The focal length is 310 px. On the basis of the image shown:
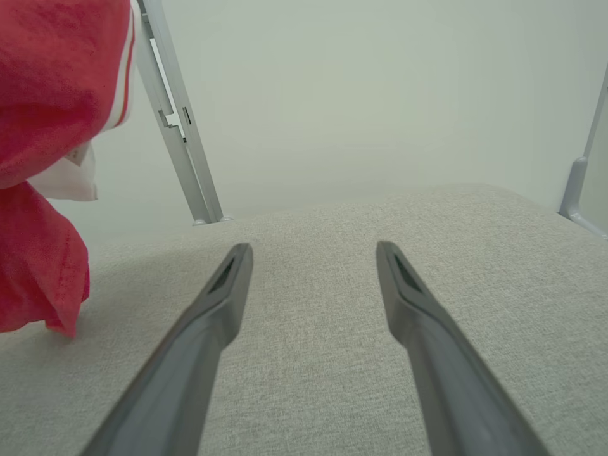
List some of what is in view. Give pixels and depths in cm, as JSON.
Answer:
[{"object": "cushion", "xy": [311, 250], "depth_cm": 35.1}]

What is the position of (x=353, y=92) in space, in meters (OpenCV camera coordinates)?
(0.106, -0.292, 0.671)

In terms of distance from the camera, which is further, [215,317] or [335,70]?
[335,70]

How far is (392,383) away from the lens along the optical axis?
20.7 centimetres

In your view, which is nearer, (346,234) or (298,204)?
(346,234)

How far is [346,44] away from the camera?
0.626 meters

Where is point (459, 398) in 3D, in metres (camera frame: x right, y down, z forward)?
(0.031, 0.034, 0.061)

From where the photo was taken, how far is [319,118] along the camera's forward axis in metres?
0.690

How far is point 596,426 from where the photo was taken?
6.68 inches

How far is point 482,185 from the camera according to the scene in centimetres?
48.4

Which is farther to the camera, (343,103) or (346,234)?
(343,103)

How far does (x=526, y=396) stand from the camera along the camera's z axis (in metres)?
0.190

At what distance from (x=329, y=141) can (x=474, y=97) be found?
13.45 inches

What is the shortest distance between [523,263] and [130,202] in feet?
2.555

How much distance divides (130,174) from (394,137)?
2.028ft

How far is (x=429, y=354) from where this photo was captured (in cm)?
7.1

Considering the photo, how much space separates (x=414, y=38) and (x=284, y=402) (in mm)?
705

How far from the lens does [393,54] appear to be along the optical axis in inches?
25.37
